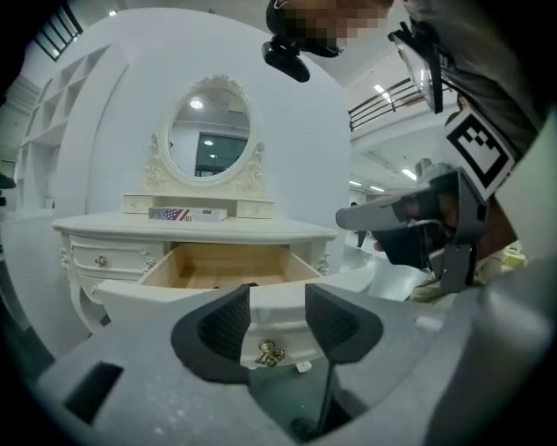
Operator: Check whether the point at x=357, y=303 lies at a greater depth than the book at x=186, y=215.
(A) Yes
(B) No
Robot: B
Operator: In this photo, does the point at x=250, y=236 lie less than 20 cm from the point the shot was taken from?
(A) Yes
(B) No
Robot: B
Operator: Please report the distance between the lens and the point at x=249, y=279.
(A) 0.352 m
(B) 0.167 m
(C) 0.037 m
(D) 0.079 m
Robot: A
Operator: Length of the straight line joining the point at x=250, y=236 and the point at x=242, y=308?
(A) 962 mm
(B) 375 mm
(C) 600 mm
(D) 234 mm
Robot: D
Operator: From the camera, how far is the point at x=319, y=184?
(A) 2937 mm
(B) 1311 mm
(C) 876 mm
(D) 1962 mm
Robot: C
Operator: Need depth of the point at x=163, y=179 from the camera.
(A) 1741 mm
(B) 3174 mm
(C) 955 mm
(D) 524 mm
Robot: D
